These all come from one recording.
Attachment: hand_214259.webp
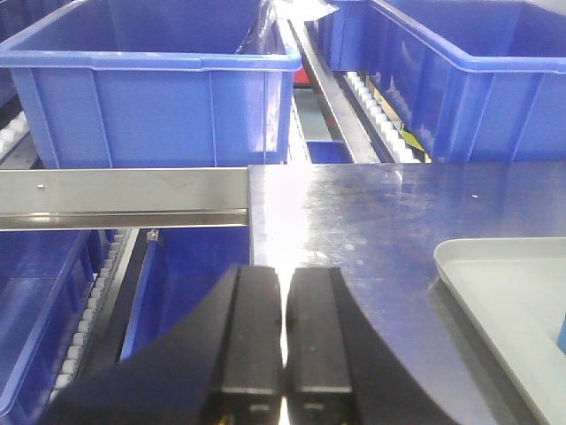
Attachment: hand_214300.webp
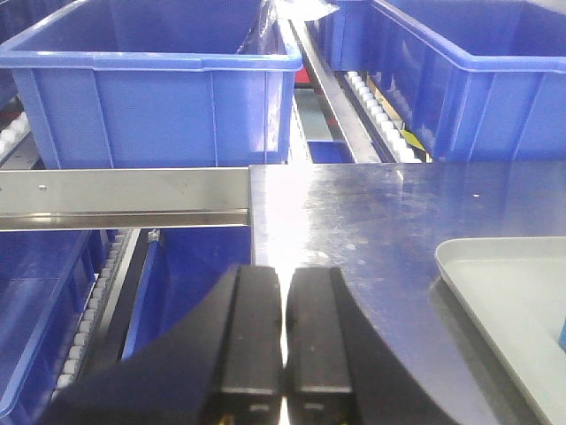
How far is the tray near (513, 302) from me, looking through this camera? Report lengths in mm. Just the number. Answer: 330
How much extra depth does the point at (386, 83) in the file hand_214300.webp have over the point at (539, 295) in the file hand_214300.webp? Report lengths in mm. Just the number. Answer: 440
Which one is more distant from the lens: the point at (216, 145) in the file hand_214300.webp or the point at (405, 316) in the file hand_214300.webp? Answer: point at (216, 145) in the file hand_214300.webp
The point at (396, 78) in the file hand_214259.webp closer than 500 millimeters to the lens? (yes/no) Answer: no
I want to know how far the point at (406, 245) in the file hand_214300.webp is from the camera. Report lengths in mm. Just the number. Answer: 410
